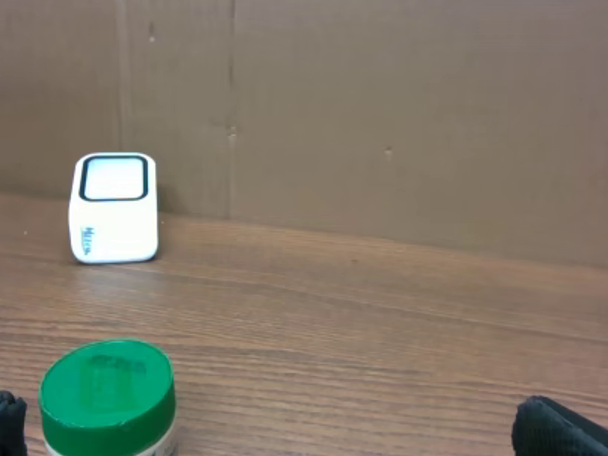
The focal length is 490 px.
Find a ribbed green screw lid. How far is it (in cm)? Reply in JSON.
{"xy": [109, 384], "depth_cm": 24.7}
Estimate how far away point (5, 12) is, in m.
0.608
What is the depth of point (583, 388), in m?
0.393
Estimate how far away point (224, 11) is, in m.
0.559
